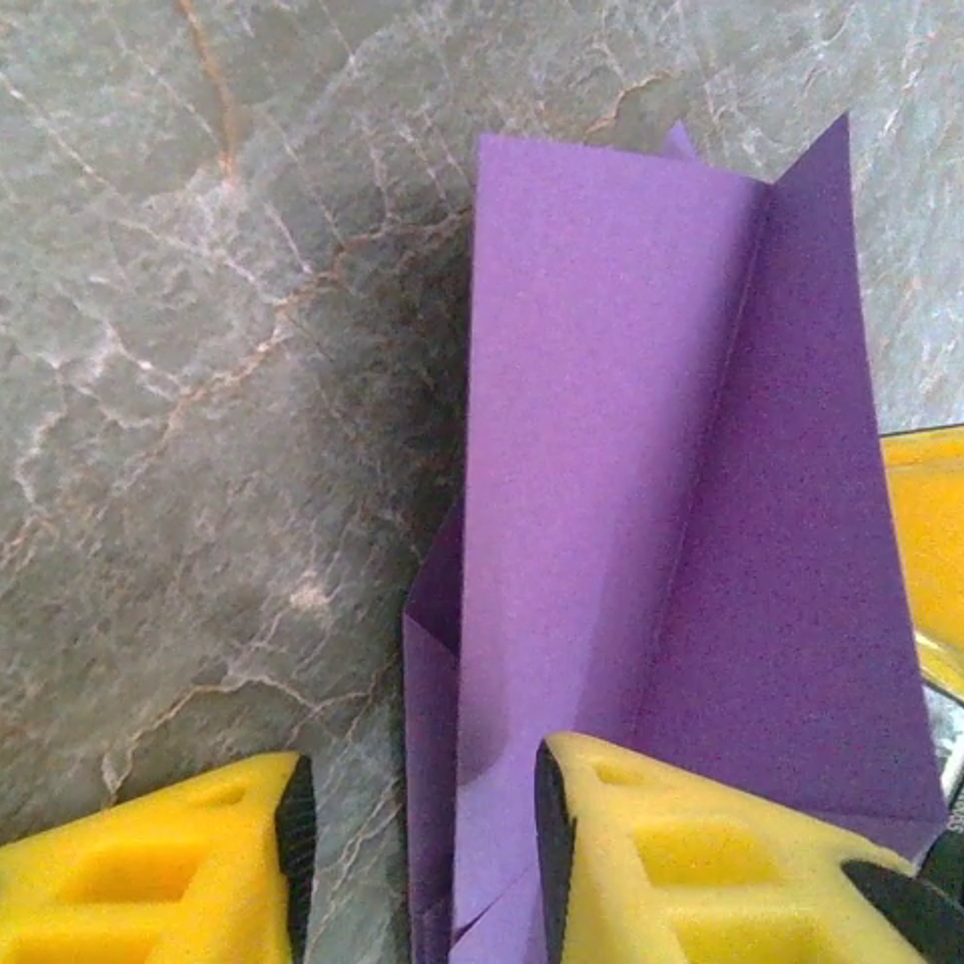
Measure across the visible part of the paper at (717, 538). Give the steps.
True size ≈ 6.1 cm
Endpoints: (433, 553), (890, 530)
Apparent size = √((890 − 433)² + (553 − 530)²) = 458 px
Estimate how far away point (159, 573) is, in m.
0.080
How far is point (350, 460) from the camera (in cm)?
9.4
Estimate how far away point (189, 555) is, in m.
0.082
